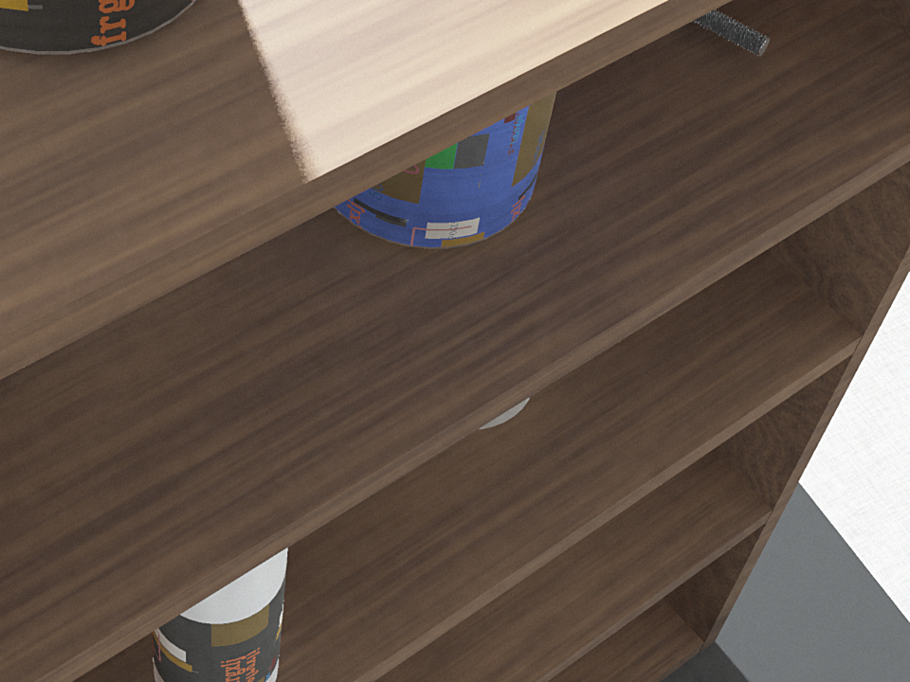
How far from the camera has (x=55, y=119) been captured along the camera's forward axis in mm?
364

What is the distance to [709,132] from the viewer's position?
1.940 feet

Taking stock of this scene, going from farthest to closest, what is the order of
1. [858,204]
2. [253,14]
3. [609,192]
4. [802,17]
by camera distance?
[858,204] → [802,17] → [609,192] → [253,14]

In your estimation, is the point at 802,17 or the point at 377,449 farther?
the point at 802,17

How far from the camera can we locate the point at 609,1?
1.337 feet

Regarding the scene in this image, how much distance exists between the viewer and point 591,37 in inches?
15.72

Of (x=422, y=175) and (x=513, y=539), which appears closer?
(x=422, y=175)

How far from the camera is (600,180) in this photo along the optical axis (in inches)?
22.50

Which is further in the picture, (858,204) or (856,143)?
(858,204)

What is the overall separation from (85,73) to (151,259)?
5.4 cm

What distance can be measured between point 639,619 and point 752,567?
8.8 centimetres

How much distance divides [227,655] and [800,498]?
0.57 meters

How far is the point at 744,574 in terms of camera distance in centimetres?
90.9

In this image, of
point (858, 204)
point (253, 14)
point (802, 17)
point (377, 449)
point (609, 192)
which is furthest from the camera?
point (858, 204)

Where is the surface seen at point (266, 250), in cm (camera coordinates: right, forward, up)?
(-5.9, 53.6, 2.8)

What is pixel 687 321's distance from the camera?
2.388ft

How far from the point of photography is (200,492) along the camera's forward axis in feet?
1.58

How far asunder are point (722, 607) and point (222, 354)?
1.621ft

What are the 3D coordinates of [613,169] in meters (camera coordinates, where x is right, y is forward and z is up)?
(0.054, 0.575, 0.058)

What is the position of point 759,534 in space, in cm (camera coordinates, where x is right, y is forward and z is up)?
(15.5, 86.9, -9.9)

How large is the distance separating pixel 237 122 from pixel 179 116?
12mm

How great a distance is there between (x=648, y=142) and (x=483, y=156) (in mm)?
96

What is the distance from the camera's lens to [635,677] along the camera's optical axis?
947 mm
